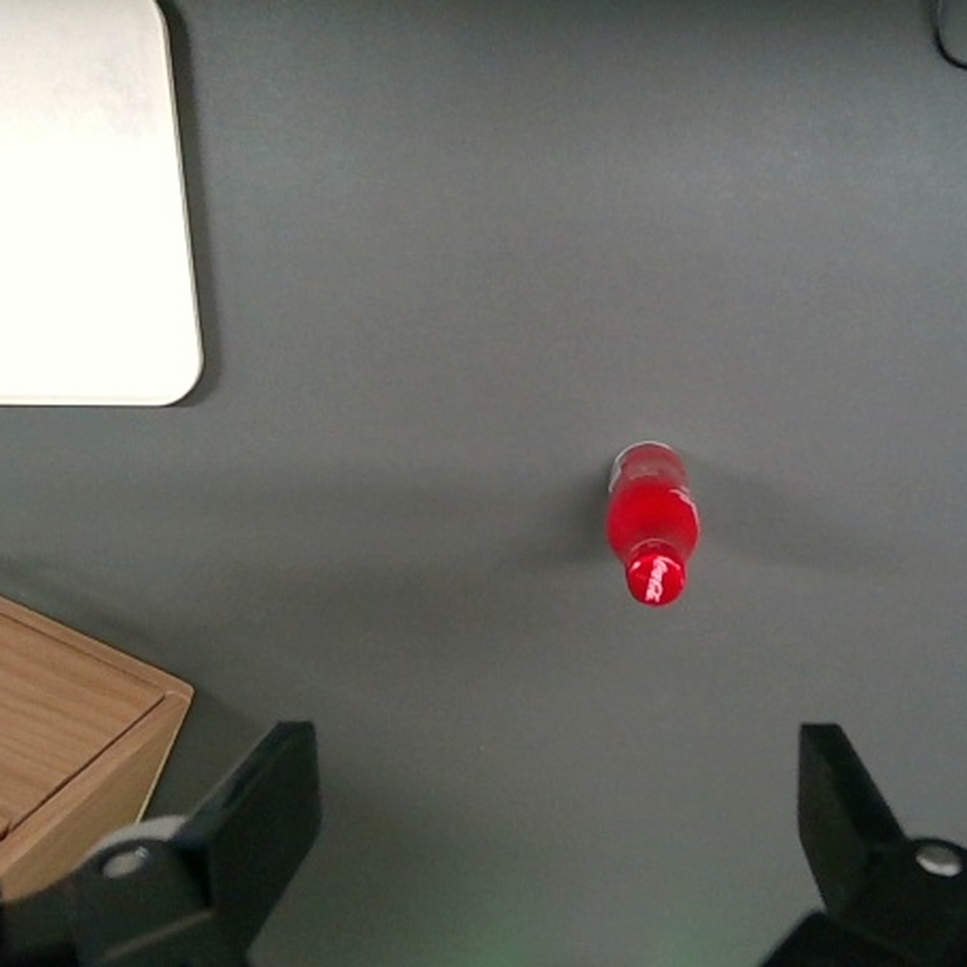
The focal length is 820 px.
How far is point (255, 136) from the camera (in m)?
0.524
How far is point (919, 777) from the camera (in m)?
0.617
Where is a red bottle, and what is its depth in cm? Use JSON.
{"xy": [654, 516], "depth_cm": 43.2}
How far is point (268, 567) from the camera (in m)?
0.593
